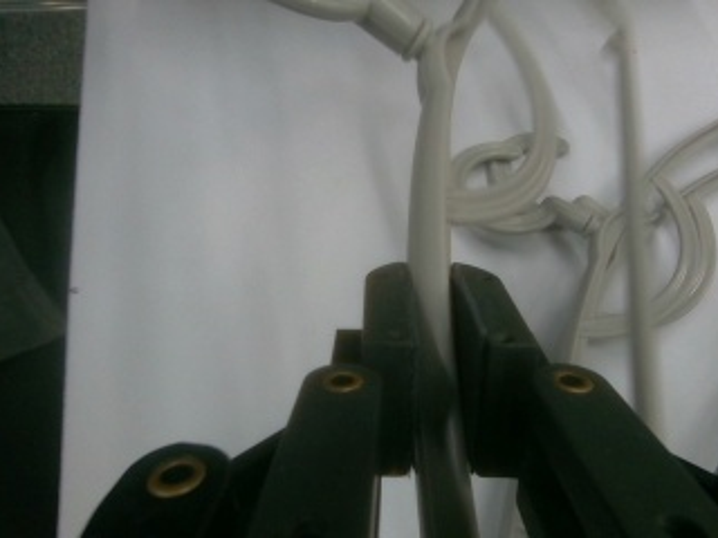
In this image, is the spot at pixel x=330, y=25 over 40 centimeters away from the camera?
No
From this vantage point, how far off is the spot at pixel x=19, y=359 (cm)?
Approx. 28.9 centimeters
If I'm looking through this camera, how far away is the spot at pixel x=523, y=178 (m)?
Approx. 0.272 meters
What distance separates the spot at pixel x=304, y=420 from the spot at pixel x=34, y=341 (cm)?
Approx. 29.9 centimeters
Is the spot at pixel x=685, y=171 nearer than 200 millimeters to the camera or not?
No
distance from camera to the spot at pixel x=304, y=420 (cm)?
Approx. 6.0 centimeters
